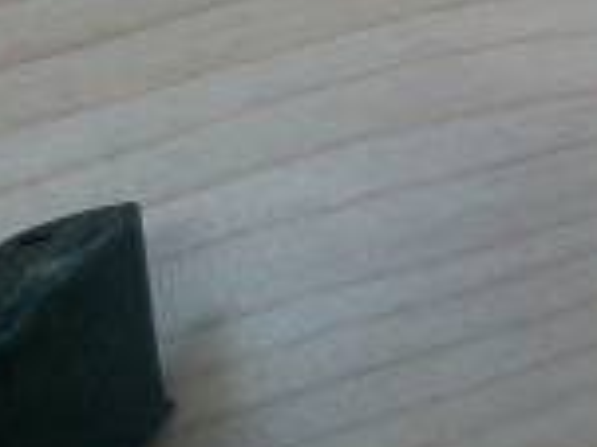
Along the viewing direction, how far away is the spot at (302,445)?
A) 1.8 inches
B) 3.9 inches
B
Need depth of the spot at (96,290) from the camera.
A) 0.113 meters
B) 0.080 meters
B
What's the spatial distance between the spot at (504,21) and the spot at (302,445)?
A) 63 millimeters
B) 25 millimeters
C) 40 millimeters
A
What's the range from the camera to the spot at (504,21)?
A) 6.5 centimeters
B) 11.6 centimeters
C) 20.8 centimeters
B
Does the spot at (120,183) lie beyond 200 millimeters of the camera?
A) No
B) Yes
A
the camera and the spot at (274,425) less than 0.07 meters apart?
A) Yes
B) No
B
